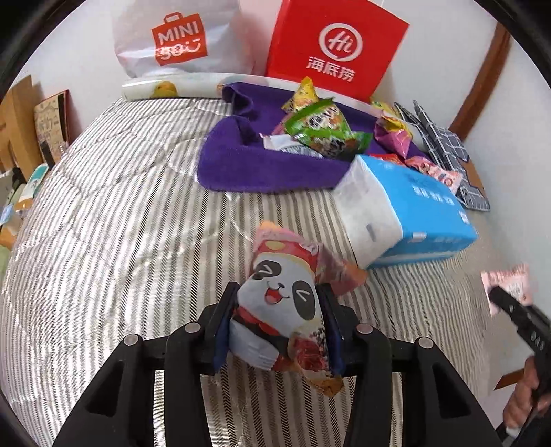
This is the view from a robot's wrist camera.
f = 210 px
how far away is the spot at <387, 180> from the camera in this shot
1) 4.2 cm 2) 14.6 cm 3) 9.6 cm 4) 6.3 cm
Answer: 2
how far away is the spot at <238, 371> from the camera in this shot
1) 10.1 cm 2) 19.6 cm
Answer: 1
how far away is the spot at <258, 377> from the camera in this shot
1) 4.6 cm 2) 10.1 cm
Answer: 2
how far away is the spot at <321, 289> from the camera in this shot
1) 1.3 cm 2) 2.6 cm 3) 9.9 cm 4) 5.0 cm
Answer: 3
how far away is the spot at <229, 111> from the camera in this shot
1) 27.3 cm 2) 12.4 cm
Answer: 1
